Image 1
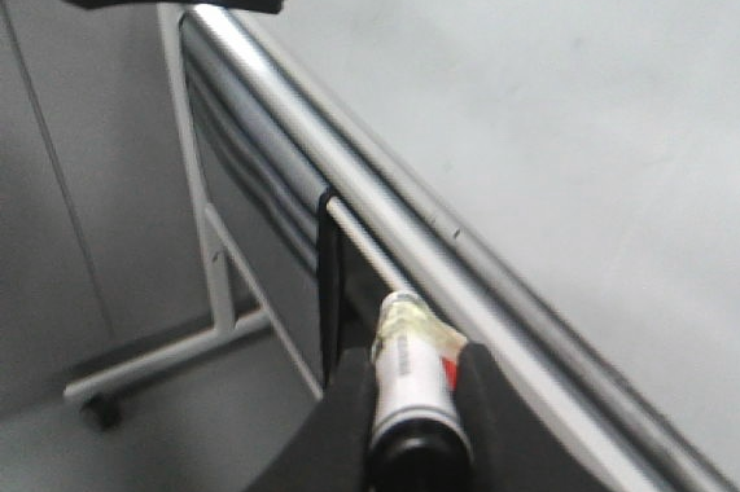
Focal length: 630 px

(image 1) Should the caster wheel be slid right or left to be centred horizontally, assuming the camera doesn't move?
right
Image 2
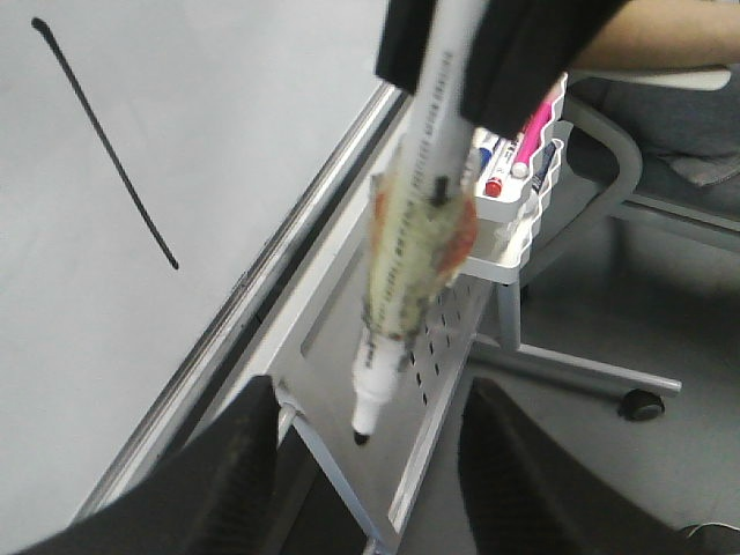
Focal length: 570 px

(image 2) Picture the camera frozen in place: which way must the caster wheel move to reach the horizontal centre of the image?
left
